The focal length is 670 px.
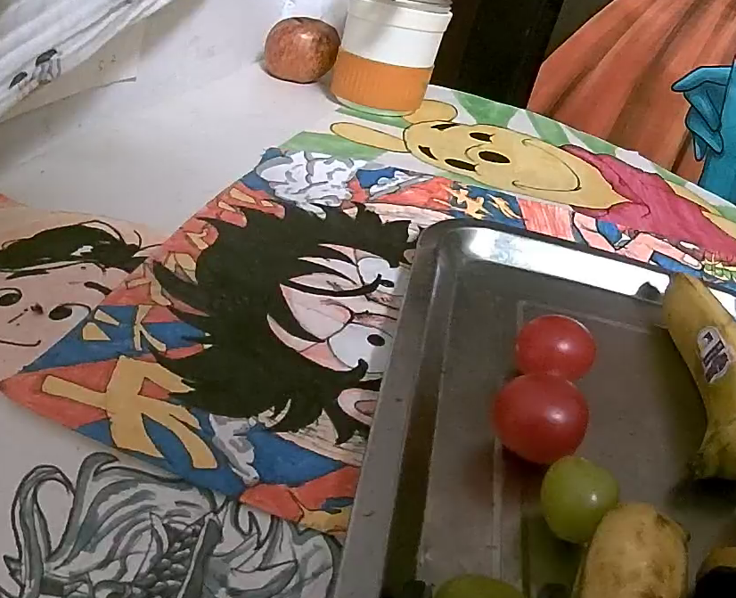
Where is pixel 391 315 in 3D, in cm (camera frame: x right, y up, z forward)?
(1.0, -0.7, 27.8)

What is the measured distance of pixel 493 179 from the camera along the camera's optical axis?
1.462 feet

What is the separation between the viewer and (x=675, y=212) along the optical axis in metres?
0.479

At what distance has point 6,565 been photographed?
14.3cm

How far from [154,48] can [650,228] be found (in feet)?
1.228

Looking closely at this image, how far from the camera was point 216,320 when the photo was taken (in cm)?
25.5

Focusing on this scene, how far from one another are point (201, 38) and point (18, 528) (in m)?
0.441

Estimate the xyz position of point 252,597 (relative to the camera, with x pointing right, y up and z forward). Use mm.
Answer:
(-32, -74, 155)

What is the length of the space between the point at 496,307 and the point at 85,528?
8.00 inches

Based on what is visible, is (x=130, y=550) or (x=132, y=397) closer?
(x=130, y=550)

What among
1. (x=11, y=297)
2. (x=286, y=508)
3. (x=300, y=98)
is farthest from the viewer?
(x=300, y=98)

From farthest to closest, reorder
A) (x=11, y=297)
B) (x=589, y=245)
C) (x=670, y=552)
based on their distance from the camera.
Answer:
(x=589, y=245) > (x=11, y=297) > (x=670, y=552)

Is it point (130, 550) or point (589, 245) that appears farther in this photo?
point (589, 245)

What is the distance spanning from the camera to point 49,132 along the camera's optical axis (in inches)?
14.78

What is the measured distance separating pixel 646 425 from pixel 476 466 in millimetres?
84

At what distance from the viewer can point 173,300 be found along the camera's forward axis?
0.260 m

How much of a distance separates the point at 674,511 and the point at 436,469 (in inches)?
3.49

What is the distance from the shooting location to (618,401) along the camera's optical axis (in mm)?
257

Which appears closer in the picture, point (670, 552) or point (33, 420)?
point (670, 552)

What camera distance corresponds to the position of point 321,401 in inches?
8.93

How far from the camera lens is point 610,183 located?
0.504 metres

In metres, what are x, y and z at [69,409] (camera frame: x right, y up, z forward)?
(-0.096, -0.030, 0.193)

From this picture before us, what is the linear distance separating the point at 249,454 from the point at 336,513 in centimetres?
3.4
